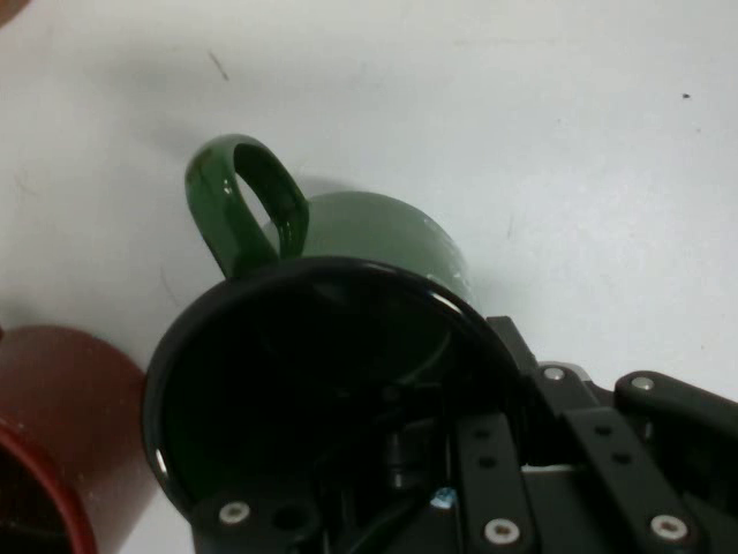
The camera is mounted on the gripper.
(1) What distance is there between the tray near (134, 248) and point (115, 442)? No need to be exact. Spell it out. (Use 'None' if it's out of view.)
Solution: None
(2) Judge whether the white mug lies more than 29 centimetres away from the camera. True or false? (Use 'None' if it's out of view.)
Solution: None
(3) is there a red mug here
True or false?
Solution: true
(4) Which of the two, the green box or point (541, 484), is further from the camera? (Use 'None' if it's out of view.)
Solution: None
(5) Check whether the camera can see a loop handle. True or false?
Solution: true
